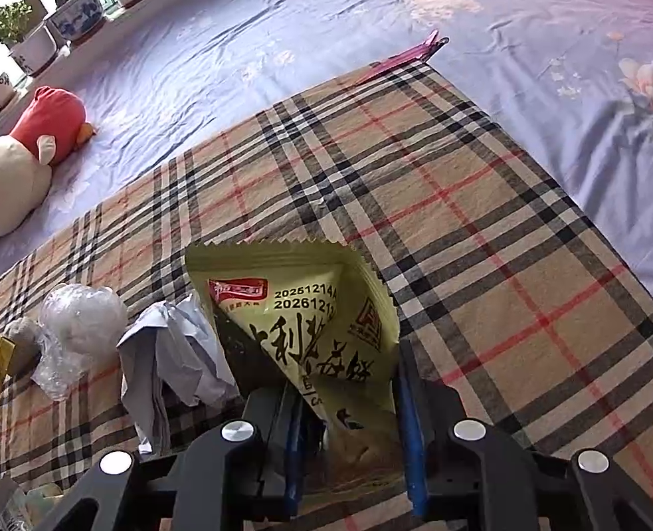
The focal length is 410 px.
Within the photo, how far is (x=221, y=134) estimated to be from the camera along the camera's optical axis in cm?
32.2

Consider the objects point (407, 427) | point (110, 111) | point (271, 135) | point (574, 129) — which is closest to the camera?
point (407, 427)

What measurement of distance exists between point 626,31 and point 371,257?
82.2 cm

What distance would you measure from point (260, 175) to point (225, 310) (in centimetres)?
18.2

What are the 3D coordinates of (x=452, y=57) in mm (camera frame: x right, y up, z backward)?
(233, 393, -674)

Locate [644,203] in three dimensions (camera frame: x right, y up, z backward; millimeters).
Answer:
(403, 77, -401)

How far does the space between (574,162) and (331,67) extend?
1.724 feet

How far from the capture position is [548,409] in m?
0.12

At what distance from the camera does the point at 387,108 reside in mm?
260

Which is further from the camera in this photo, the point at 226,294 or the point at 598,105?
the point at 598,105

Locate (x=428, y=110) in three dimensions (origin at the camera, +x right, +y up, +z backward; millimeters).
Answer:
(65, 100, -245)

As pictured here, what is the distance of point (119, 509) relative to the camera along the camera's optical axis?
5.4cm

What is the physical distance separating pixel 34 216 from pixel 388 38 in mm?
1011

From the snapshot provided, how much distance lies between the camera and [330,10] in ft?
3.15

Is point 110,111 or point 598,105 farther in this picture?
point 110,111

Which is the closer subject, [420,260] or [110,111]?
[420,260]

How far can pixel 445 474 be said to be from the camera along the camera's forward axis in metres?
0.07

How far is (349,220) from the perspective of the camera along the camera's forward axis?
8.30 inches

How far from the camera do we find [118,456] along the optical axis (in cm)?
6.7

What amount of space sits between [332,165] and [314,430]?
182 mm

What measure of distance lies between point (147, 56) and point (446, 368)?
1467 millimetres

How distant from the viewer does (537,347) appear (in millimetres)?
140

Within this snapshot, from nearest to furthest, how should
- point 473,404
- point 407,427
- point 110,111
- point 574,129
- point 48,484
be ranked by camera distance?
point 407,427 → point 473,404 → point 48,484 → point 574,129 → point 110,111
